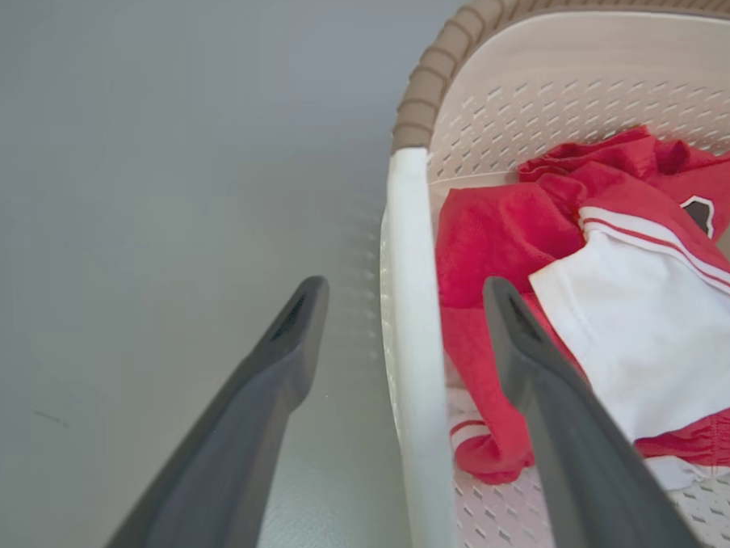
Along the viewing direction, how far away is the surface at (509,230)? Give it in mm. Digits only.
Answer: 179
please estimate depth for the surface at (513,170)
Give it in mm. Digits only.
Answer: 218
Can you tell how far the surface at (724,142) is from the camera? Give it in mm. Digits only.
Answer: 194
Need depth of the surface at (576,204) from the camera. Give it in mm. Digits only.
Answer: 184
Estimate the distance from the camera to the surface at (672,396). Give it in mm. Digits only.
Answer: 174
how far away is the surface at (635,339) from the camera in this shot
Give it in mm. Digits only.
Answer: 168
